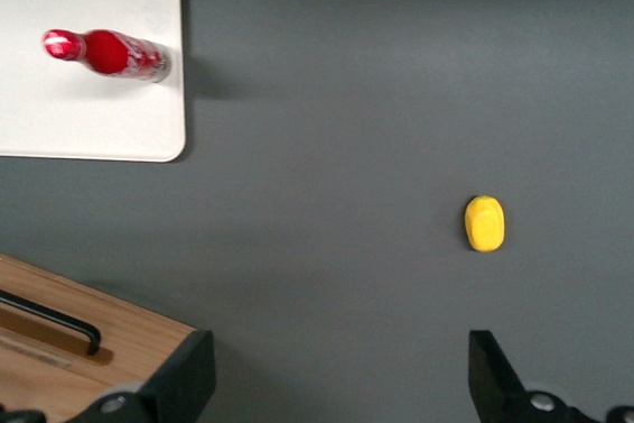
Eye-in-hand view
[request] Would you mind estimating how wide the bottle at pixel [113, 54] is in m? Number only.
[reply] 0.049
